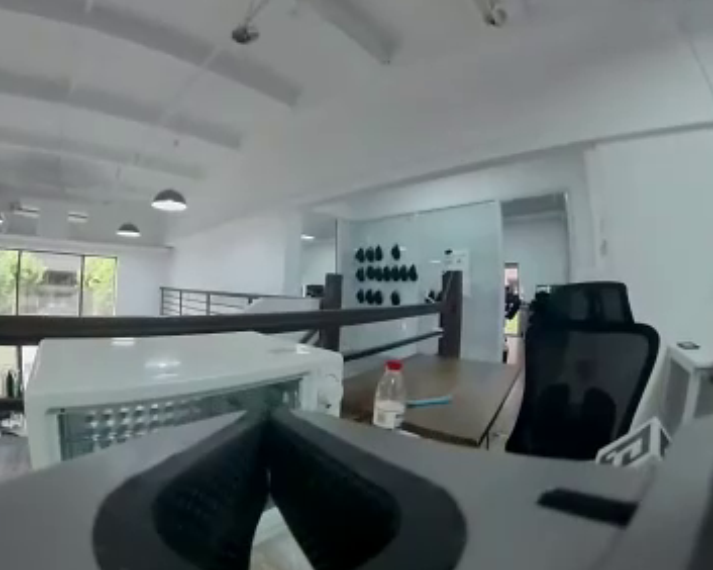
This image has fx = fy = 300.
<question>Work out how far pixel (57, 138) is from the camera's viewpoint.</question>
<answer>approx. 9.3 feet</answer>
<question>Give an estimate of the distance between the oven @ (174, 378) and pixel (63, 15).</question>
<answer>approx. 11.8 feet</answer>
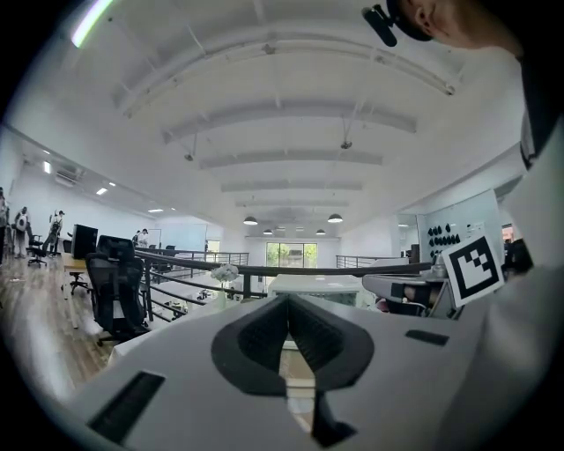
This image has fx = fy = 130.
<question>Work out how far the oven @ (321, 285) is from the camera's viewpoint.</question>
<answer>approx. 1.5 feet</answer>
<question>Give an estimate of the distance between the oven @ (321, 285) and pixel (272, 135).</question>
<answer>approx. 10.6 feet</answer>
